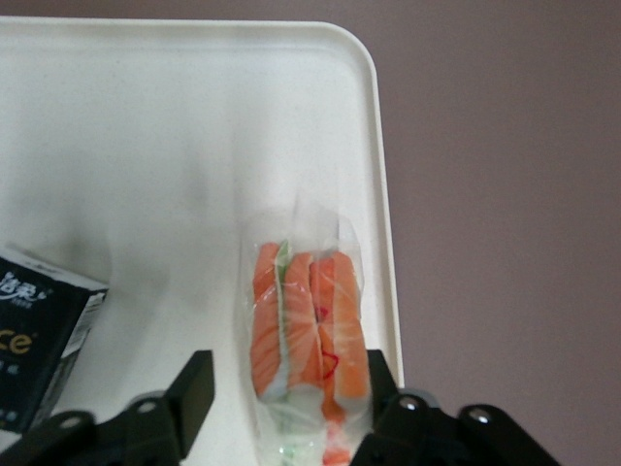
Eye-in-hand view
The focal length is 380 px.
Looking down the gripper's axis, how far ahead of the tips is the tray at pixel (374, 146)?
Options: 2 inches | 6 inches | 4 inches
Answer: 4 inches
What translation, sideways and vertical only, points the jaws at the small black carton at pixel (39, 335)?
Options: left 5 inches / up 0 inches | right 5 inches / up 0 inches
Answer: left 5 inches / up 0 inches
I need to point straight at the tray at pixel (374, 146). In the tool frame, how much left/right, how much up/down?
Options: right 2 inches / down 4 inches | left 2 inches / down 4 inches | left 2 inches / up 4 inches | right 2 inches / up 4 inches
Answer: right 2 inches / up 4 inches
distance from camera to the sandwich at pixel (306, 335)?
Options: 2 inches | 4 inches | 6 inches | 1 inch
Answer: 6 inches
